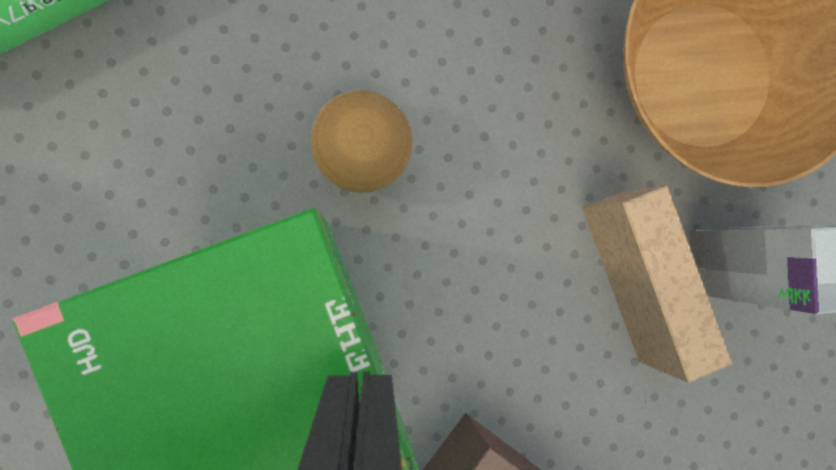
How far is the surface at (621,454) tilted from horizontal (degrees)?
~0 deg
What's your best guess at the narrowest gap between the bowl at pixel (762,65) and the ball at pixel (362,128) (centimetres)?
~9.0cm
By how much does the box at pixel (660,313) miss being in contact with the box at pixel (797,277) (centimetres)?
~1.5cm
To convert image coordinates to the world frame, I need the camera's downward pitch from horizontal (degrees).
~83 deg
